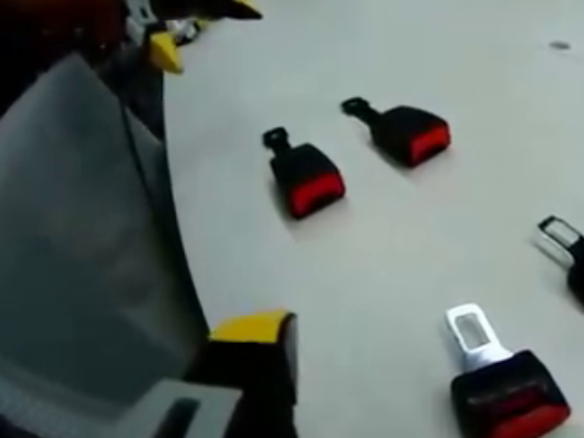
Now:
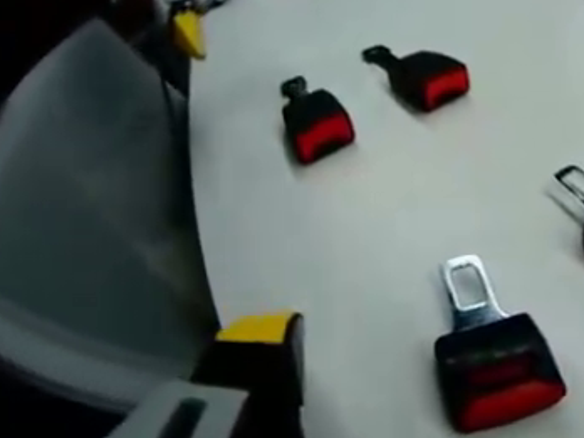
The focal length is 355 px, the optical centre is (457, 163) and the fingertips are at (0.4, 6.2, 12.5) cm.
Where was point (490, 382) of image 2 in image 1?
[506, 411]
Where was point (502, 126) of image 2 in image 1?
[483, 179]
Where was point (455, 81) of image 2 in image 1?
[438, 137]
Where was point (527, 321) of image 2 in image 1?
[530, 356]
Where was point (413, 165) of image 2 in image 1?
[404, 219]
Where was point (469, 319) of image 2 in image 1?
[476, 360]
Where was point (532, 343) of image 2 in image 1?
[538, 374]
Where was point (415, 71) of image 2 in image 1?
[398, 127]
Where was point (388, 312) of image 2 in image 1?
[400, 360]
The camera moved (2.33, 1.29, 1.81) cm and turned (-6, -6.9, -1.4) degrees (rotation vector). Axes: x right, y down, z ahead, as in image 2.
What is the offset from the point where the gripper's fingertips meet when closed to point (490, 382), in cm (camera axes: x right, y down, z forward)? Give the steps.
In image 1: (506, 411)
Lens distortion: too large to triangulate
Depth by eye ≈ 11.9 cm
Right of the camera ≈ 1.3 cm
Down from the camera ≈ 8.6 cm
From the fingertips = (right, down, depth) - fingertips = (1.3, 8.6, 11.9) - (0.4, 6.2, 12.5) = (0.9, 2.4, -0.6) cm
If I closed now, would that point be between the fingertips? no
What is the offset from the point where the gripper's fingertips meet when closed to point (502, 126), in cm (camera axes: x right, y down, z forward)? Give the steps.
In image 1: (483, 179)
Lens distortion: small
Without the rotation = (483, 179) rotated by (6, 6.9, 1.4) degrees = (527, 143)
Parallax in x = 527 - 502 = 25 px
Pixels from centre = 527 - 457 = 70 px
Depth = (focal length · move right - pixels from centre · move ahead) / parallax = (355 · 2.33 - 70 · 1.81) / 25 = (827.15 - 126.7) / 25 = 700.45 / 25 = 28.0 cm
Right of the camera = (x - centre x) · depth / focal length = (502 - 457) · 28.0 / 355 = 3.5 cm
Down from the camera = (y - centre y) · depth / focal length = (126 - 163) · 28.0 / 355 = -2.9 cm
From the fingertips = (right, down, depth) - fingertips = (3.5, -2.9, 28.0) - (0.4, 6.2, 12.5) = (3.1, -9.1, 15.5) cm
If I closed now, would that point be between the fingertips? no
